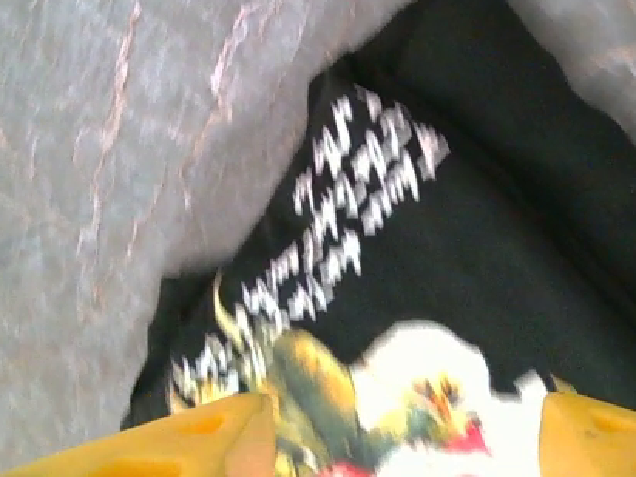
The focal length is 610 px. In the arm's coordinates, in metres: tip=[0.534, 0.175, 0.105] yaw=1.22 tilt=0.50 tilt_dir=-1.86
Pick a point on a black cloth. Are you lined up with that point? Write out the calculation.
Black cloth: pixel (547, 246)
Spot straight below the gripper: (523, 252)
Error right in the picture ≈ 0.004 m
Error up in the picture ≈ 0.000 m
Picture right, in the arm's axes = (cos(yaw), sin(yaw)) = (cos(1.22), sin(1.22)) = (0.344, 0.939)
Picture up, in the arm's axes = (-sin(yaw), cos(yaw)) = (-0.939, 0.344)
Move = error right × picture right + error up × picture up = 0.004 × (0.344, 0.939) + 0.000 × (-0.939, 0.344) = (0.001, 0.004) m
Goal = tip + move = (0.534, 0.175) + (0.001, 0.004) = (0.535, 0.179) m
Length of the move = √(0.001² + 0.004²) = 0.004 m
Lined up (within 0.02 m)? 0.004 < 0.02, so yes
